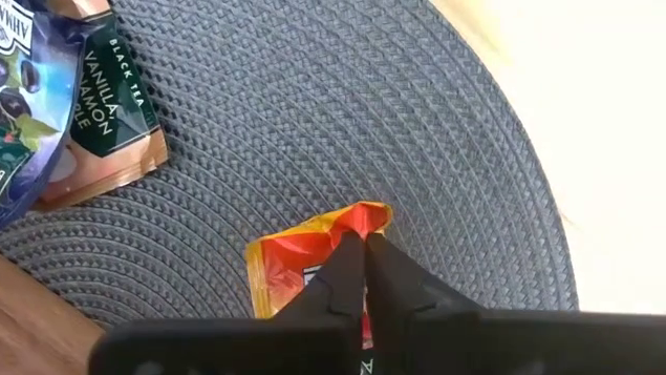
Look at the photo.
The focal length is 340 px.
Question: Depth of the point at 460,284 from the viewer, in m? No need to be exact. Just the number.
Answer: 0.12

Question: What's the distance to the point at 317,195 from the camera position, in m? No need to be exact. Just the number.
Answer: 0.12

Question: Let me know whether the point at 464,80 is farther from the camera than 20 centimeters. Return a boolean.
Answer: False

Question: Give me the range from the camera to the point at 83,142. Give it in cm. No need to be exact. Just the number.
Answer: 11

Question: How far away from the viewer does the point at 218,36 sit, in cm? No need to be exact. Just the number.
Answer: 11

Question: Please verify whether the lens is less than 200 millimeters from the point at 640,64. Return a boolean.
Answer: True

